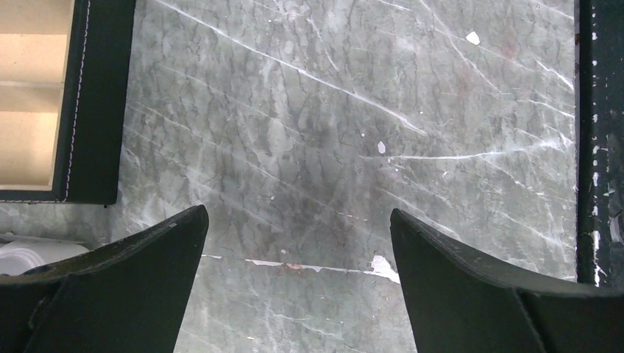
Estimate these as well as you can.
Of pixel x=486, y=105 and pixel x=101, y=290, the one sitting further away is pixel x=486, y=105.
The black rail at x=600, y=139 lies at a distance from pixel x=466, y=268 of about 21.6 cm.
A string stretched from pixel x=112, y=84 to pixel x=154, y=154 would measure 5.3 cm.
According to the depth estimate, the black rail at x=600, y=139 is 21.7 cm from the camera.
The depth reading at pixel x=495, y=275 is 7.5 cm.
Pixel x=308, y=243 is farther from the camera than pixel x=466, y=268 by 13.1 cm.
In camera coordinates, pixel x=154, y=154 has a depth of 22.1 cm.
